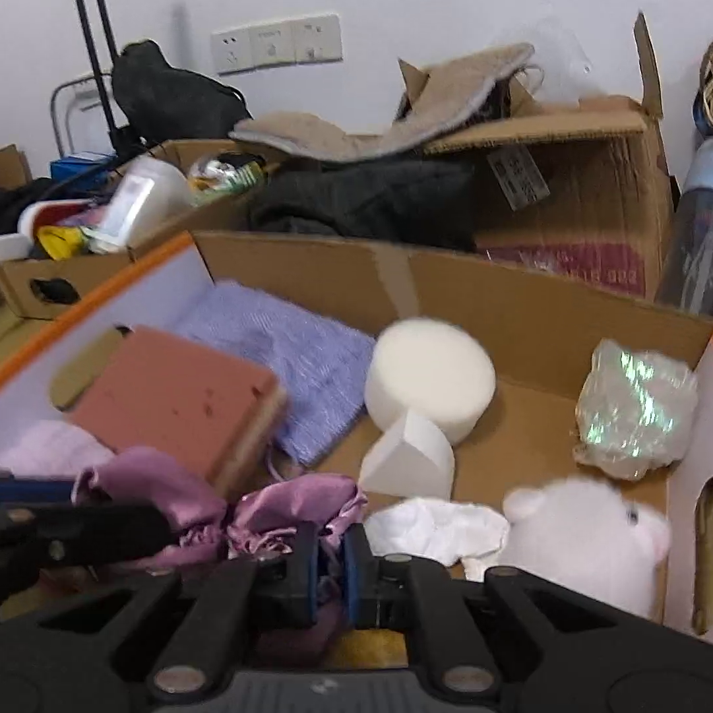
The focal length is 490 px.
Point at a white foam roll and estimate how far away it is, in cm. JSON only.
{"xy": [425, 368], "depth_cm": 21.9}
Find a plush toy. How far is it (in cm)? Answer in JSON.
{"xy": [576, 531], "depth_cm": 14.1}
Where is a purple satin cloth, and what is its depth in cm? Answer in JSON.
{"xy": [330, 502], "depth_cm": 14.8}
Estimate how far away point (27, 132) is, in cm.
96.1
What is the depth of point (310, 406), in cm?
23.2
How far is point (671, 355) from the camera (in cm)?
20.0
